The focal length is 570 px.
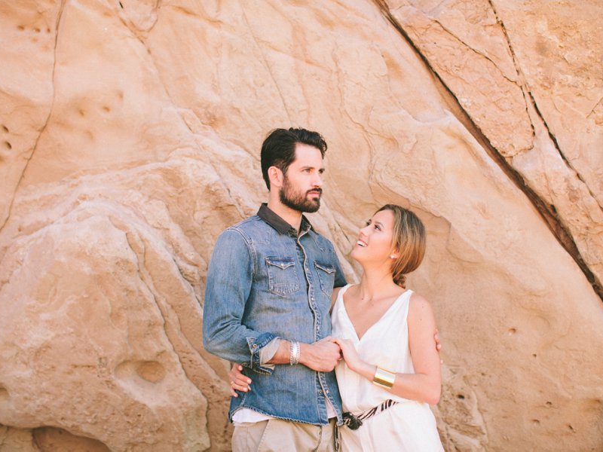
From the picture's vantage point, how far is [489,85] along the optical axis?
3.83 meters

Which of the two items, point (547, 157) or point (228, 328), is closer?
point (228, 328)

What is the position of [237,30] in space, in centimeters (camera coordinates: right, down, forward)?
(-43, -133, 390)

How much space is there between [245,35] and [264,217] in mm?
1620

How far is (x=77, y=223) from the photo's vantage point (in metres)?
3.27

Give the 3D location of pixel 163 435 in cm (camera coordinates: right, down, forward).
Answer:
(-79, 121, 330)

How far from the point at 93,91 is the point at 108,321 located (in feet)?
4.80

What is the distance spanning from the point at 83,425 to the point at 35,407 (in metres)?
0.28

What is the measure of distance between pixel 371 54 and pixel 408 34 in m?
0.32

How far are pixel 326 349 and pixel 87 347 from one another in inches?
56.2

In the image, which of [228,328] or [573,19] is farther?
[573,19]

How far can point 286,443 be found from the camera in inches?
98.8

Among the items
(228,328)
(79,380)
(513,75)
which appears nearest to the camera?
(228,328)

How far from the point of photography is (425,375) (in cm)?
261

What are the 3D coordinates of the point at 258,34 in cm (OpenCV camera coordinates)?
(-29, -131, 392)

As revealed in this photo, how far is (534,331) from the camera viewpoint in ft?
11.9

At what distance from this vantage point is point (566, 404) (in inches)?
141

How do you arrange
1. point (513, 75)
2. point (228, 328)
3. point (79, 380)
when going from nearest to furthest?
point (228, 328) → point (79, 380) → point (513, 75)

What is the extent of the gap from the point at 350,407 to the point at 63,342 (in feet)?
5.35

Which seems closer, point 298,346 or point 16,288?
point 298,346

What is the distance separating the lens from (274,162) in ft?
9.88

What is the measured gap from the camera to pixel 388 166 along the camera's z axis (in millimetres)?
3813

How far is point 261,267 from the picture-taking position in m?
2.71
